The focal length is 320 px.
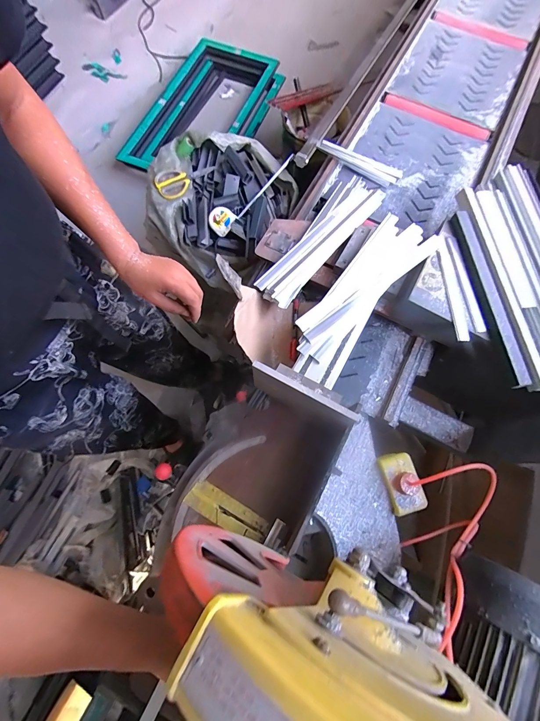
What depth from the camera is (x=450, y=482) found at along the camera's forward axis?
95.9 cm

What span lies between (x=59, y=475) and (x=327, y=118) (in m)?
1.881

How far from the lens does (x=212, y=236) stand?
875 millimetres

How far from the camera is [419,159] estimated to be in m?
0.858

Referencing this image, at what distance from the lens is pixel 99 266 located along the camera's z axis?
546 mm

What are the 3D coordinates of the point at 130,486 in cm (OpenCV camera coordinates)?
(-52.3, 47.0, 121.6)

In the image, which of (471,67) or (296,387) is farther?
(471,67)

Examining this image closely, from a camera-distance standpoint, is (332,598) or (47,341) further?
(47,341)

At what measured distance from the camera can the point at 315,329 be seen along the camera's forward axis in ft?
1.945

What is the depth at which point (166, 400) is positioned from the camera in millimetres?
1320

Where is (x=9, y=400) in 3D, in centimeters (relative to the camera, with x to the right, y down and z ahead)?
(-35.3, 5.4, 43.8)

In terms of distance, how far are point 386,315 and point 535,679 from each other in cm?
54.5

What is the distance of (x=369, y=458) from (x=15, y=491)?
128.9 centimetres

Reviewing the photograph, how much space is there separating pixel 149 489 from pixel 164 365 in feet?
1.818

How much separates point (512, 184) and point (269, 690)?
877 mm

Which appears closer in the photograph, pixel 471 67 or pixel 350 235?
pixel 350 235

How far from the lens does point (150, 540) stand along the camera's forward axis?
1.162m

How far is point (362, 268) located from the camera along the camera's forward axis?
0.646 metres

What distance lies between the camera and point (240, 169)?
2.902 ft

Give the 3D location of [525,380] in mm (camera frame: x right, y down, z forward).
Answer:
(424, 32, 538)

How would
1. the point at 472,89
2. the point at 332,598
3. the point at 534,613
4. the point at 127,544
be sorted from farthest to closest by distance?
1. the point at 127,544
2. the point at 472,89
3. the point at 534,613
4. the point at 332,598

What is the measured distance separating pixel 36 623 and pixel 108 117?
94.43 inches

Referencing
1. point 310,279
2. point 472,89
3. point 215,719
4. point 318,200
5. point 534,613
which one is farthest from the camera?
point 472,89
